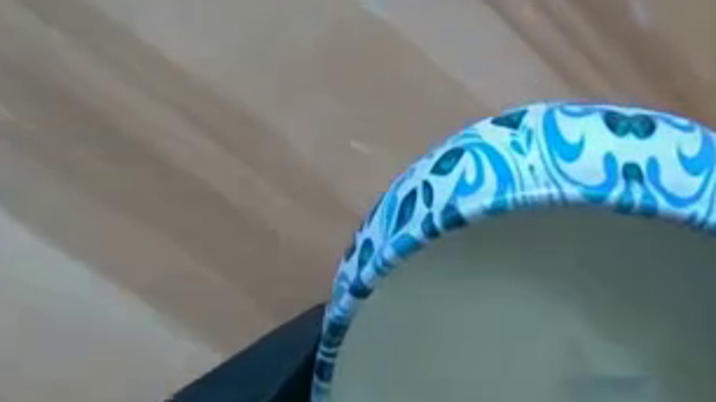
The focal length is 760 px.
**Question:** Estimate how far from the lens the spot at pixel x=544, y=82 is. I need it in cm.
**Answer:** Maybe 15.1 cm.

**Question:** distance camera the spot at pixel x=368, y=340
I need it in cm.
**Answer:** Approximately 8.2 cm.

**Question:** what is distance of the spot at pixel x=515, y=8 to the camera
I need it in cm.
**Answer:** Around 14.7 cm.

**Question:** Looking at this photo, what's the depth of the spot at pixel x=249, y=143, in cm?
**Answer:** Somewhere near 16.8 cm.

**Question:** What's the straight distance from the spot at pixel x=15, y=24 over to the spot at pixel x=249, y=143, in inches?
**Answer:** Looks like 2.0 in.

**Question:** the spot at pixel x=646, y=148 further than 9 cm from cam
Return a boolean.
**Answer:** False

